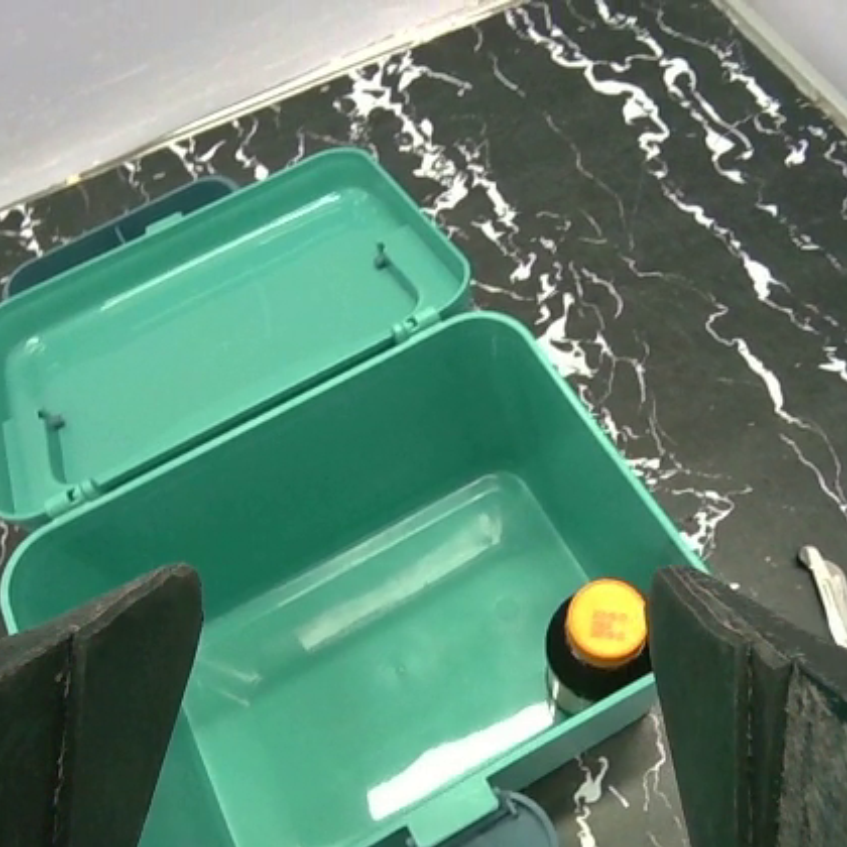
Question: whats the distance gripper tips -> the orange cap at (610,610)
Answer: 0.145 m.

